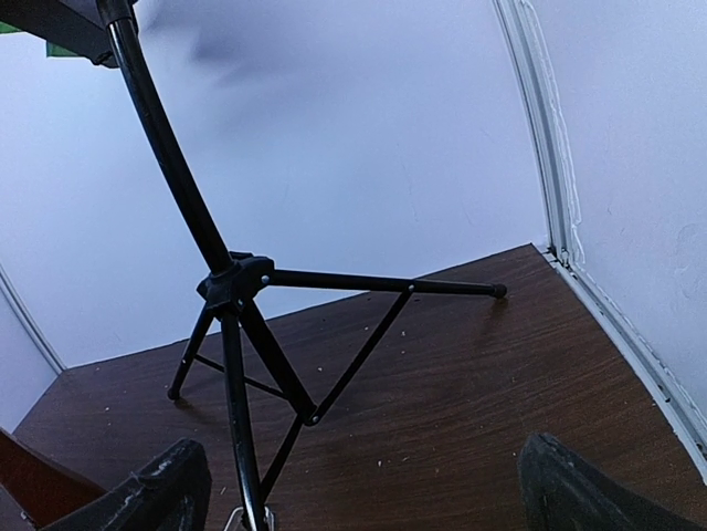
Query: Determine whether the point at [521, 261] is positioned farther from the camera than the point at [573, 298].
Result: yep
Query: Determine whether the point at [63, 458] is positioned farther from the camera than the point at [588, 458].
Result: yep
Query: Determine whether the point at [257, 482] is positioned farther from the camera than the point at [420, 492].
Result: nope
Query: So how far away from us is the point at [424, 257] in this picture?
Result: 0.565 metres, roughly.
